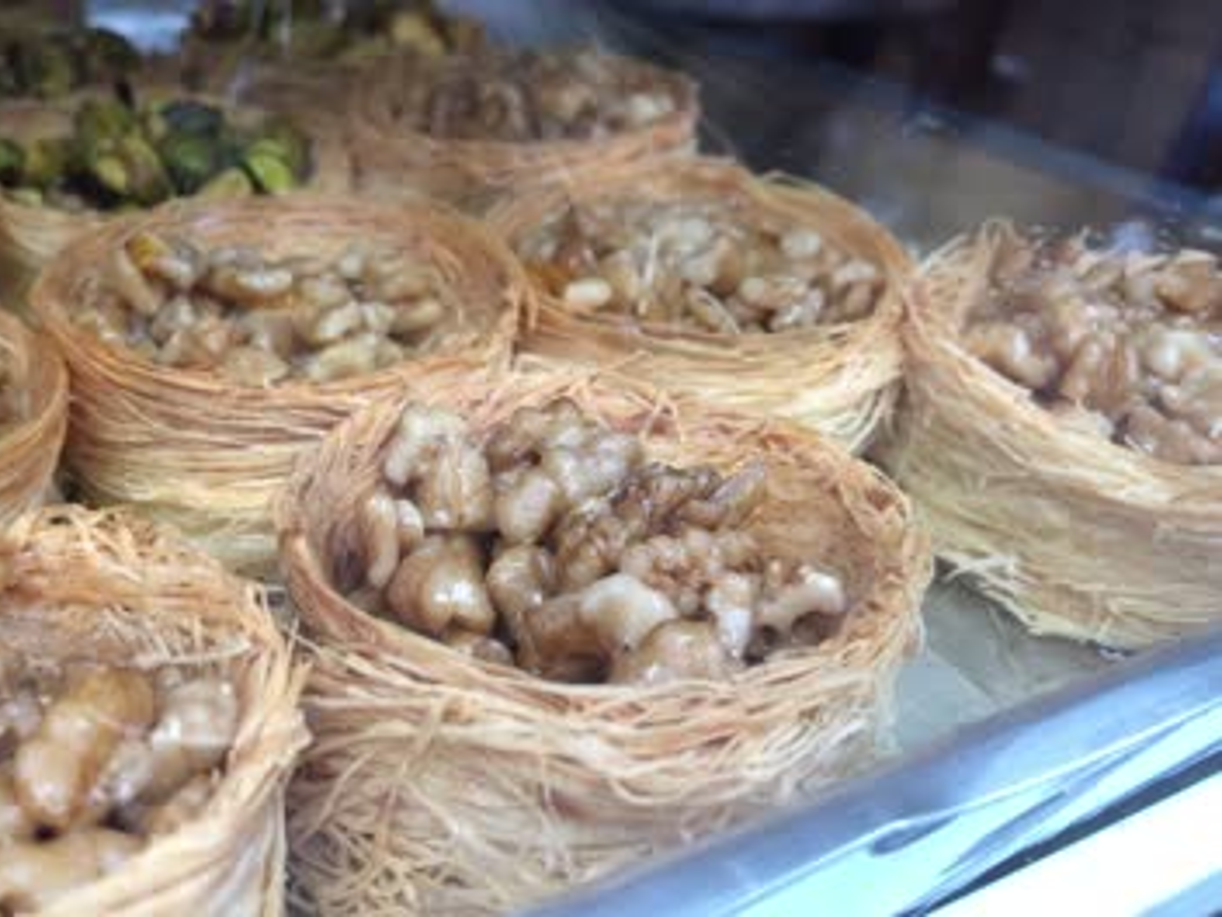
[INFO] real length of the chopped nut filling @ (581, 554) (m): 0.056
